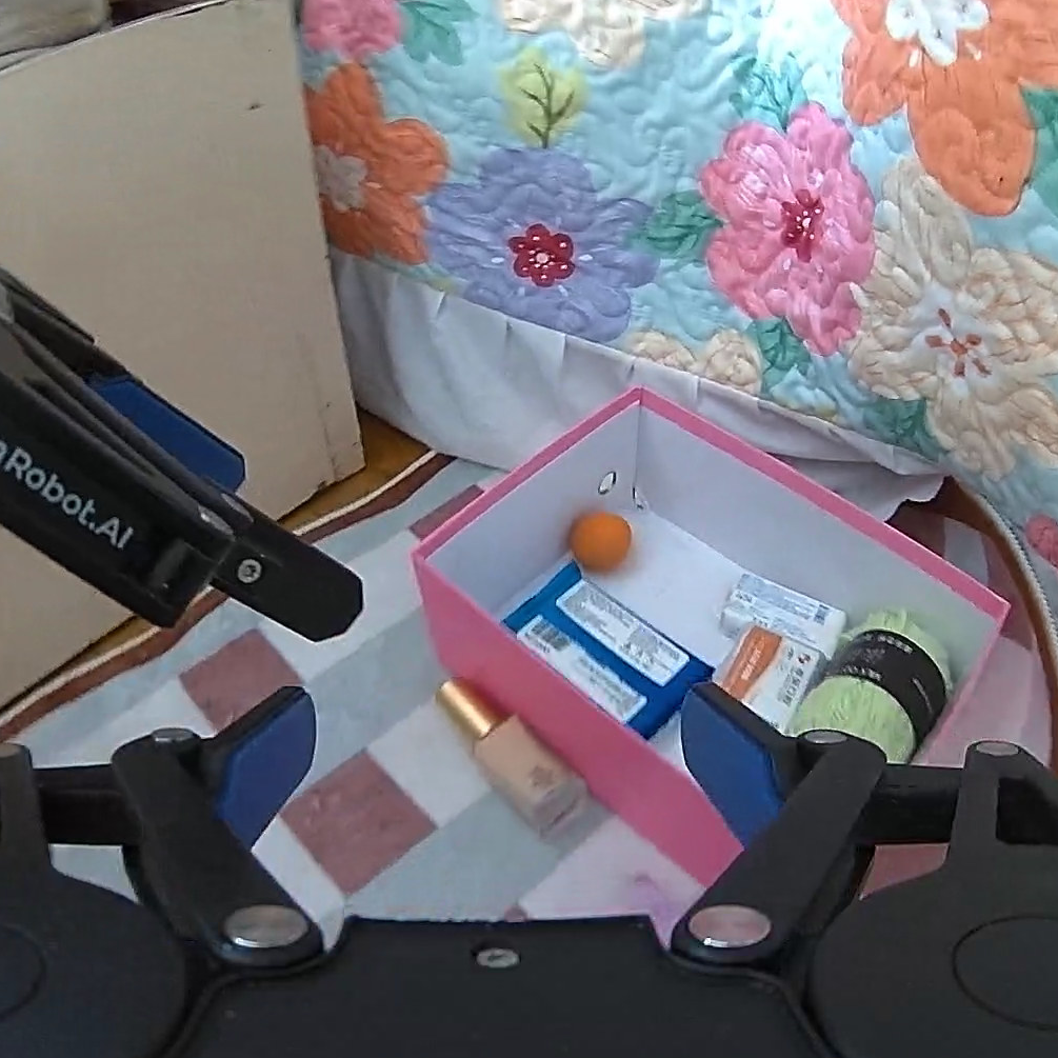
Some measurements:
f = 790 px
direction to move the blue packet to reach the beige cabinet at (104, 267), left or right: left
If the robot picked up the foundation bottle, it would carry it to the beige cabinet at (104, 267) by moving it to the left in the frame.
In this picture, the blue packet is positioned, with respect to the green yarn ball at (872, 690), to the left.
